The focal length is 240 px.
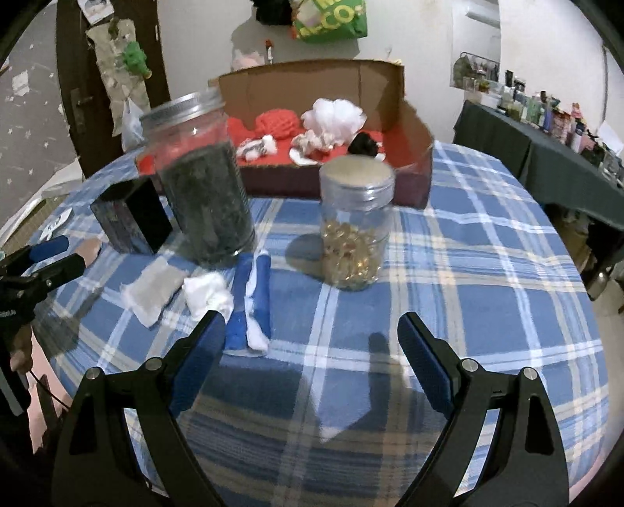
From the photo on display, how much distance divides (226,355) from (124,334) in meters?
0.09

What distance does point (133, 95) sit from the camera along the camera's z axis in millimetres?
881

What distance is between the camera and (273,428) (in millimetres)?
95

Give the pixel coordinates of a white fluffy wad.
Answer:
(206, 296)

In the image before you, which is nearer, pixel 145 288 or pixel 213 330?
pixel 213 330

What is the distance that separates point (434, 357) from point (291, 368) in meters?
0.08

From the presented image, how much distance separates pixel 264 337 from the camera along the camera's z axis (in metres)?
0.12

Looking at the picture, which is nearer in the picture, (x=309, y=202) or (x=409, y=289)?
(x=409, y=289)

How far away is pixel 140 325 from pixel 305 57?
133.9 centimetres

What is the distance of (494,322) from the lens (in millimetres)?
120

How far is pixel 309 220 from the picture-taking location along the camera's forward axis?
21.2 cm

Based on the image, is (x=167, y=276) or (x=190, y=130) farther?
(x=167, y=276)

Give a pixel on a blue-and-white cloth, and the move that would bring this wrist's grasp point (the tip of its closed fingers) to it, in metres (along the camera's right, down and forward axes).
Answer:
(254,300), offset (-0.035, -0.005, 0.010)

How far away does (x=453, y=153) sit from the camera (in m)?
0.33

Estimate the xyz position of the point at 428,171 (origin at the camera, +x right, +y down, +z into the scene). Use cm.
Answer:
(10.3, -6.7, 18.4)

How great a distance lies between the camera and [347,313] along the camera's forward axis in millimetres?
144

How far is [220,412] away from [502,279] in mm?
213

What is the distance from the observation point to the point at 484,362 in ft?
0.34

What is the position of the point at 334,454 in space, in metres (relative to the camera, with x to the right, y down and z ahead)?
(0.012, 0.098, 0.083)
